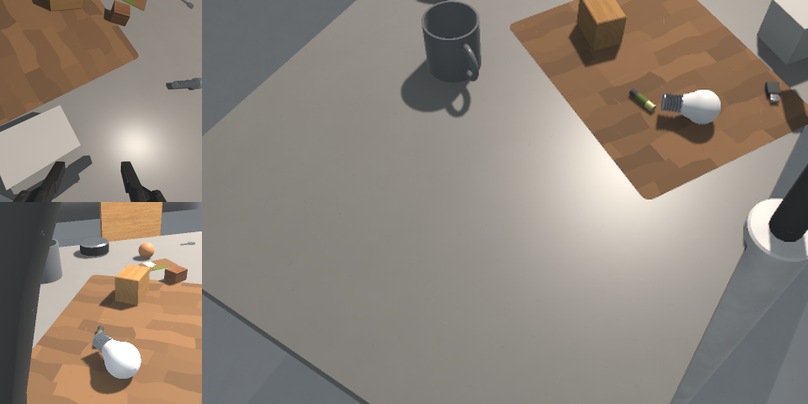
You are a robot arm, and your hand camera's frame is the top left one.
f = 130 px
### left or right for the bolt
Going by the photo, right.

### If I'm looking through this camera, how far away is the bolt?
I'd say 27.5 centimeters.

